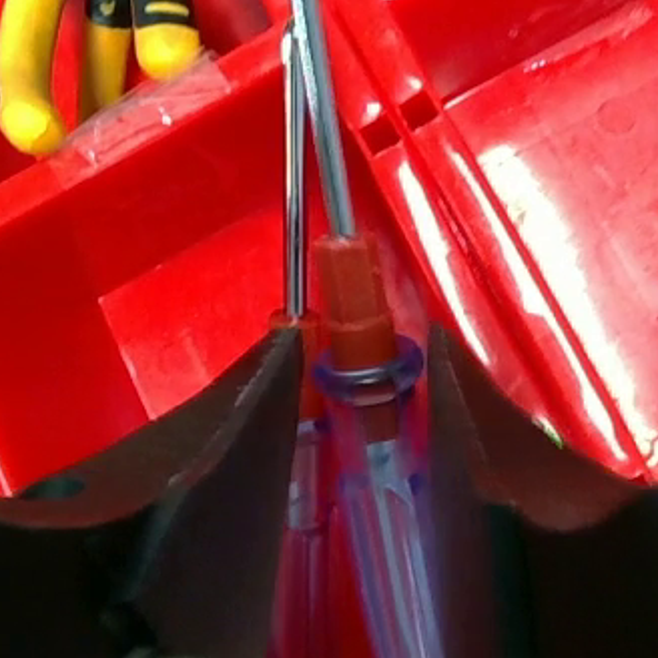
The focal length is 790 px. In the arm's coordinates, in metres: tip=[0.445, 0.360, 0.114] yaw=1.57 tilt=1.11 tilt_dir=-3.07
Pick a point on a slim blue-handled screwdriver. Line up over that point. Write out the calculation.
Slim blue-handled screwdriver: pixel (358, 372)
Where the gripper would land: (362, 348)
Error right in the picture ~ 0.001 m
Error up in the picture ~ -0.006 m
Picture right, in the arm's axes = (cos(yaw), sin(yaw)) = (cos(1.57), sin(1.57)) = (0.001, 1.000)
Picture up, in the arm's axes = (-sin(yaw), cos(yaw)) = (-1.000, 0.001)
Move = error right * picture right + error up * picture up = 0.001 * (0.001, 1.000) + (-0.006) * (-1.000, 0.001) = (0.006, 0.001) m
Target = tip + move = (0.445, 0.360) + (0.006, 0.001) = (0.451, 0.361) m
Length of the move = sqrt(0.006**2 + 0.001**2) = 0.006 m
Lined up before moving (within 0.02 m)? 0.006 < 0.02, so yes
